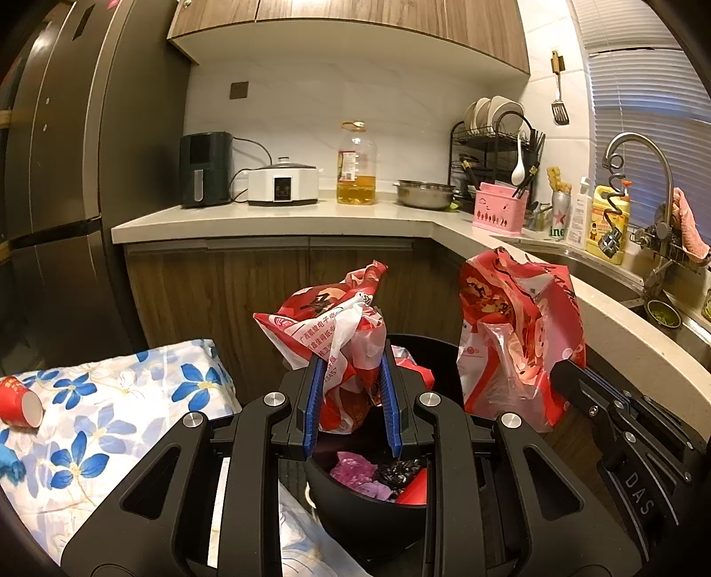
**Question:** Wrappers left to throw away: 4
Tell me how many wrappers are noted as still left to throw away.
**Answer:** 4 wrappers

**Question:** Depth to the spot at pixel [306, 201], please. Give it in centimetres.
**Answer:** 95.2 cm

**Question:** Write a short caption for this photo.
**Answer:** Robot grippers clearing wrappers in a kitchen

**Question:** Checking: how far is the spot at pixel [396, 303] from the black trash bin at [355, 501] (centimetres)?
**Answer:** 69.9 cm

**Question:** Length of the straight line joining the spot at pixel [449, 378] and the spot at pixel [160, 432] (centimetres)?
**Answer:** 36.7 cm

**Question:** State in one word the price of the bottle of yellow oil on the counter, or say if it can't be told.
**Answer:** Unknown

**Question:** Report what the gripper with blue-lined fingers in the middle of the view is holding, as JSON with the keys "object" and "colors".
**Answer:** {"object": "crumpled plastic wrapper", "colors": ["red", "white"]}

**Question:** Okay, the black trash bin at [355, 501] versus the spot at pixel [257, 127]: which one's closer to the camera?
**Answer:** the black trash bin at [355, 501]

